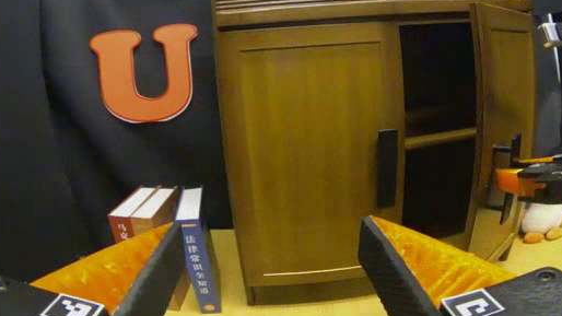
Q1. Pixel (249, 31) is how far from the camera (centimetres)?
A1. 43.7

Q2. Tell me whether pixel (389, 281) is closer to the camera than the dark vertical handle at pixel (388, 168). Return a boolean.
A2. true

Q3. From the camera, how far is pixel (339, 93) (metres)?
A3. 0.475

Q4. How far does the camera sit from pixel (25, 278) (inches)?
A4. 27.5

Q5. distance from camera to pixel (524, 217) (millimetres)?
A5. 660

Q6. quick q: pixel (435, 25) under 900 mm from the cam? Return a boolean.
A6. true

